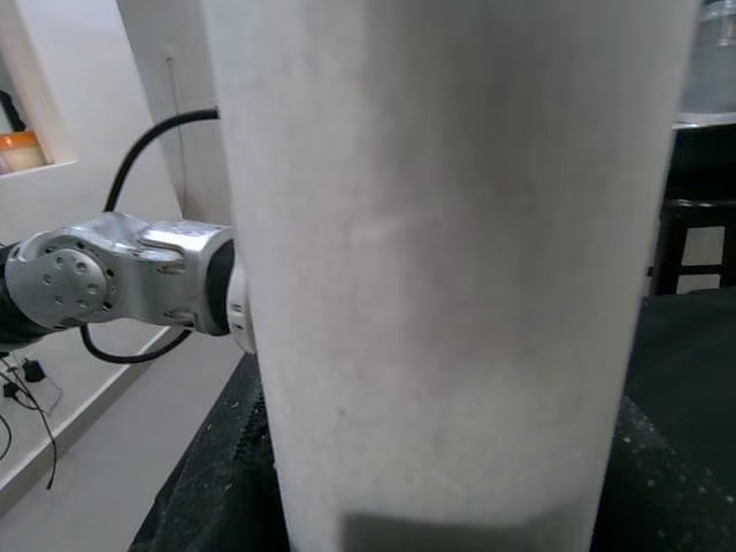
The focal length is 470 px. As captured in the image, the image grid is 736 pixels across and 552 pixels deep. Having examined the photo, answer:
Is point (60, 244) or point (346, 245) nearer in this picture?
point (346, 245)

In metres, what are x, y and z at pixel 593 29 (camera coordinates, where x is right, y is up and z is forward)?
(0.018, 0.020, 0.038)

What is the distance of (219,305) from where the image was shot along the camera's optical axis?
0.234 m

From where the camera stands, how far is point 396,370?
0.158 feet

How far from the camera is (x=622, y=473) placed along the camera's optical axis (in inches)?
2.55

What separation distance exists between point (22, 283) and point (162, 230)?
10.6cm

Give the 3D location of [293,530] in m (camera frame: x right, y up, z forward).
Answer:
(-0.010, -0.034, 0.060)

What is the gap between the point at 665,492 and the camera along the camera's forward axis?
6.2 cm

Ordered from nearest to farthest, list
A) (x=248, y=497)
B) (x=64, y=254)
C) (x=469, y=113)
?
(x=469, y=113) → (x=248, y=497) → (x=64, y=254)

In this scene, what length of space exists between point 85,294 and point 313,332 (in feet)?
0.842

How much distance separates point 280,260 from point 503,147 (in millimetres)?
25

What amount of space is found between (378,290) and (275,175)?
1.5cm

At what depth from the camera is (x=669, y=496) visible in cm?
6.1

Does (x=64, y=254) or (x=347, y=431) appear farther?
(x=64, y=254)

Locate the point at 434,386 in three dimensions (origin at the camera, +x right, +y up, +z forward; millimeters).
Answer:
(7, -12, 49)

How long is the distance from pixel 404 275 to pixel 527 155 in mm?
15

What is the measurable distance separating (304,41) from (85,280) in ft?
0.824

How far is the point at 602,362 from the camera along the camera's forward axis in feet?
0.174

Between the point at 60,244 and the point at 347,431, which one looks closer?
the point at 347,431

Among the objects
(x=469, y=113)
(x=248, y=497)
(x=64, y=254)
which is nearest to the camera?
(x=469, y=113)

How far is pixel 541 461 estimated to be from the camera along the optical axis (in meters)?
0.054

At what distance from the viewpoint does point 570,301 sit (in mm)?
47

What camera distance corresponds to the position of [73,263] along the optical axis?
24.6 cm
